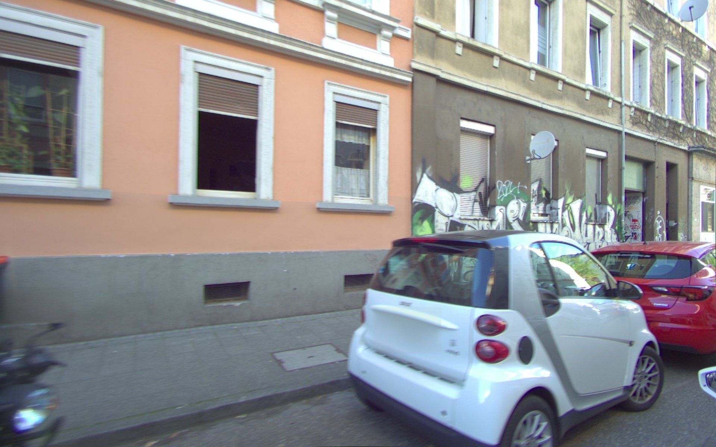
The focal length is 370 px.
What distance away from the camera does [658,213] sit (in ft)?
42.0

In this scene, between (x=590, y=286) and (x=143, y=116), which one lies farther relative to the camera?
(x=143, y=116)

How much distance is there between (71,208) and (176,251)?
4.17 feet

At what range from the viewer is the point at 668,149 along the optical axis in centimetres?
1327

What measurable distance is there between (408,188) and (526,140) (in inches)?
152

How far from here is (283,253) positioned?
18.9 ft

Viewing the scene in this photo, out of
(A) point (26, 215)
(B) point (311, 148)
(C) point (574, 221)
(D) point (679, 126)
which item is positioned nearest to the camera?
(A) point (26, 215)

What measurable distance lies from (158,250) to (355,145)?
14.8 feet

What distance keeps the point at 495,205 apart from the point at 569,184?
9.99 feet

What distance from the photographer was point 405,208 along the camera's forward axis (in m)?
7.15

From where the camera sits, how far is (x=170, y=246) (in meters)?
5.03

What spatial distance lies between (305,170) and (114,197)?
267 cm

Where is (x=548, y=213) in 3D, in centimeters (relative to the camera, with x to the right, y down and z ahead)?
(504, -34, 987)

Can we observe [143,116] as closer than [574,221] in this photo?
Yes

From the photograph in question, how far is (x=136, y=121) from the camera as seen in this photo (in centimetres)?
483

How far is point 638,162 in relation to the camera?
12592mm

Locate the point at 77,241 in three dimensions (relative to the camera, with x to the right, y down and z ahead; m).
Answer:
(-3.48, 0.18, 4.50)

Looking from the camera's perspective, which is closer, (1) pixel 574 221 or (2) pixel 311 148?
(2) pixel 311 148

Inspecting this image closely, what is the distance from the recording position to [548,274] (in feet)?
8.55

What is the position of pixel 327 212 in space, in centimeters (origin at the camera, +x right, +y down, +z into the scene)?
(-56, -23, 629)

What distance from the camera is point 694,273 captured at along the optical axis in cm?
420

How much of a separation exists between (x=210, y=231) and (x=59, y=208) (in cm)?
173

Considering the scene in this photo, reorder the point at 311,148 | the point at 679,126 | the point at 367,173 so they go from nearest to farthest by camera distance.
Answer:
1. the point at 311,148
2. the point at 367,173
3. the point at 679,126
